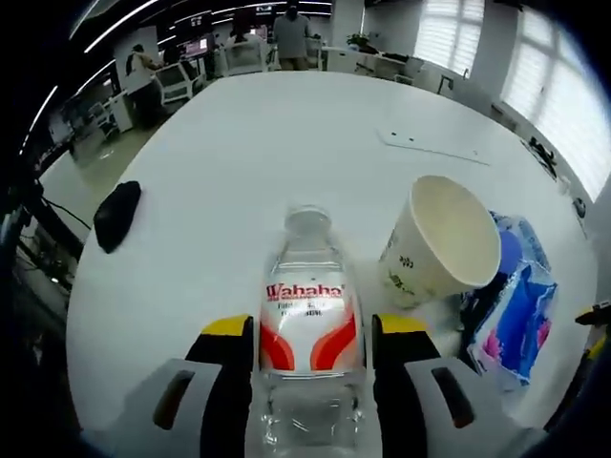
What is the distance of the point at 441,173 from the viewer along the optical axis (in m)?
0.25

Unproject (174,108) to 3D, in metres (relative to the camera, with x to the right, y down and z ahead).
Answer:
(-1.739, -1.509, 1.763)

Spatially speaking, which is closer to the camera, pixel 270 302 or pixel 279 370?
pixel 279 370

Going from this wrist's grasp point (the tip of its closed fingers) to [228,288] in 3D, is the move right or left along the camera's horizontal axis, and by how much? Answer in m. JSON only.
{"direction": "left", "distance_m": 0.063}

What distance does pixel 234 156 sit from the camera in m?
0.24

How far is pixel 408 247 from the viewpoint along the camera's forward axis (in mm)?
94

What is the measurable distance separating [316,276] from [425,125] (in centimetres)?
44.3

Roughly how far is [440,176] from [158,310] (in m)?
0.24

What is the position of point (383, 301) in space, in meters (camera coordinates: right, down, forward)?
(0.055, 0.057, 0.144)

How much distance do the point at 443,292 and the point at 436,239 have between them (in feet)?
0.18

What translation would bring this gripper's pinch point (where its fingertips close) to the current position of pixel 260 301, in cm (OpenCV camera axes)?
(-3.6, 0.4, 1.6)

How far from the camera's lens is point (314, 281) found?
95 millimetres

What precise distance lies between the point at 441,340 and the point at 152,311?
0.24 m

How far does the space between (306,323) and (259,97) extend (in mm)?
482

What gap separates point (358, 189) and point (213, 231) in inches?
6.11

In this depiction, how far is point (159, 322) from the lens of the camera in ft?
0.39

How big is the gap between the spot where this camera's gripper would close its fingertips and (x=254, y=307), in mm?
43

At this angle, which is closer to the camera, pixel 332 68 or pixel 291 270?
pixel 291 270

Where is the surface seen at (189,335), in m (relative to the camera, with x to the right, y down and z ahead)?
(-0.094, 0.082, 0.118)

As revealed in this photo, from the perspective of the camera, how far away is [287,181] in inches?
8.50

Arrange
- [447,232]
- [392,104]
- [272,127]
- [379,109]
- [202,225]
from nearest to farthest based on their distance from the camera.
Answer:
[447,232], [202,225], [272,127], [379,109], [392,104]

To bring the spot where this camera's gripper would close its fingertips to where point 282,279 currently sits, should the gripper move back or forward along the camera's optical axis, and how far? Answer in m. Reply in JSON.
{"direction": "back", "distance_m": 0.027}

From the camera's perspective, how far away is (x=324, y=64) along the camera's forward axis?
6.916 ft

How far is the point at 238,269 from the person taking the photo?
15.4 centimetres

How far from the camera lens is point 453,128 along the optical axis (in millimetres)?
392

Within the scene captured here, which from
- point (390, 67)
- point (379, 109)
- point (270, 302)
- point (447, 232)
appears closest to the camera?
point (270, 302)

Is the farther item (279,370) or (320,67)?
(320,67)
